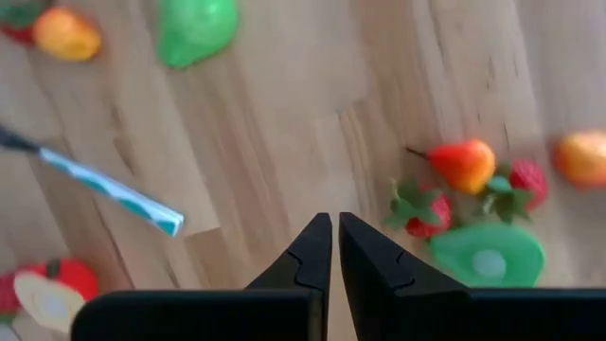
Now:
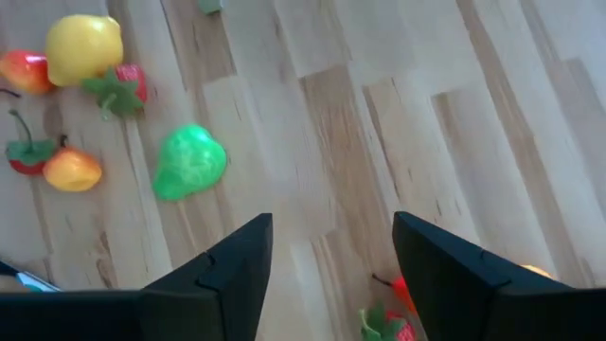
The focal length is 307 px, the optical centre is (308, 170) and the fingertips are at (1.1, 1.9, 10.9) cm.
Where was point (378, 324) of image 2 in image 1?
[410, 196]
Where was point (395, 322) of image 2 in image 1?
[429, 193]
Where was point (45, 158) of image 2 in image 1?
[34, 19]
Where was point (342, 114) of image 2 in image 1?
out of view
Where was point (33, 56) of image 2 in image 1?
out of view
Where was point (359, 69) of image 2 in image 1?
out of view
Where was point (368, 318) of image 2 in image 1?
[399, 190]
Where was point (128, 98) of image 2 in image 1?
out of view
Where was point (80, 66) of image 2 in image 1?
out of view
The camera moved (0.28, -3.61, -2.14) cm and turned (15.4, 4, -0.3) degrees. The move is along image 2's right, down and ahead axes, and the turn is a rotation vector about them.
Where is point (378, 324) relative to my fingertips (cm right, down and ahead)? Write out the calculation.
Same point in image 1: (410, 196)
Lens distortion: small
With the camera's turn undone = (410, 196) rotated by (-15.4, -4, 0.3) degrees = (392, 282)
Shift in y = 282 - 324 = -42 px
Pixels from centre = 282 - 170 = 112 px
Depth = (focal length * move down - pixels from centre * move ahead) / shift = (307 * (-3.61) - 112 * (-2.14)) / (-42) = (-1108.27 - (-239.68)) / (-42) = -868.59 / (-42) = 20.7 cm
Right of the camera = (x - centre x) * depth / focal length = (378 - 308) * 20.7 / 307 = 4.7 cm
Down from the camera = (y - centre y) * depth / focal length = (324 - 170) * 20.7 / 307 = 10.4 cm
Offset = (right, down, depth) - fingertips = (4.7, 10.4, 20.7) - (1.1, 1.9, 10.9) = (3.6, 8.5, 9.8) cm
Would the fingertips close on that exact spot? no
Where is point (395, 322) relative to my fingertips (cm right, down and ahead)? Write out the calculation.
Same point in image 1: (429, 193)
Lens distortion: small
With the camera's turn undone = (429, 193) rotated by (-15.4, -4, 0.3) degrees = (411, 279)
Shift in y = 279 - 322 = -43 px
Pixels from centre = 279 - 170 = 109 px
Depth = (focal length * move down - pixels from centre * move ahead) / shift = (307 * (-3.61) - 109 * (-2.14)) / (-43) = (-1108.27 - (-233.26)) / (-43) = -875.01 / (-43) = 20.3 cm
Right of the camera = (x - centre x) * depth / focal length = (395 - 308) * 20.3 / 307 = 5.8 cm
Down from the camera = (y - centre y) * depth / focal length = (322 - 170) * 20.3 / 307 = 10.1 cm
Offset = (right, down, depth) - fingertips = (5.8, 10.1, 20.3) - (1.1, 1.9, 10.9) = (4.7, 8.2, 9.4) cm
Would the fingertips close on that exact spot? no
